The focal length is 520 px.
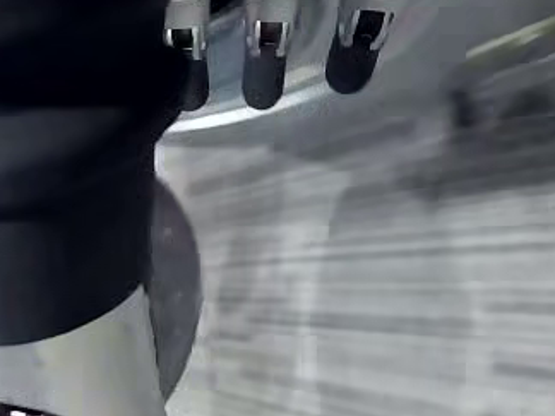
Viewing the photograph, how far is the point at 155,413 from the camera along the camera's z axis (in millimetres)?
83

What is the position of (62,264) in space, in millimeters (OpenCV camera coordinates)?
(-25, 7, 57)

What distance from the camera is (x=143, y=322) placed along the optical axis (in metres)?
0.079

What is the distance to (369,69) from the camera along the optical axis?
218mm

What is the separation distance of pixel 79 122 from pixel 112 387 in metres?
0.045

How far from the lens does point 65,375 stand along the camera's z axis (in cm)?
6.9

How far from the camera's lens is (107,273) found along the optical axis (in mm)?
62

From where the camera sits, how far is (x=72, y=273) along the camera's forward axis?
5.9 cm

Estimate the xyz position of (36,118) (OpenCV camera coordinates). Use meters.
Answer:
(-0.022, -0.008, 0.044)

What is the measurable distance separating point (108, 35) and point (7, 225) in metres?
0.022

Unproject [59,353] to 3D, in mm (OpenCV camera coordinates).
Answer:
(-30, 20, 67)

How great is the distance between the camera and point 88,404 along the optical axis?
72 millimetres

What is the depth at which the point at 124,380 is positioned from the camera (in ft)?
0.246

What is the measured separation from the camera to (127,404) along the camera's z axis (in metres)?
0.076
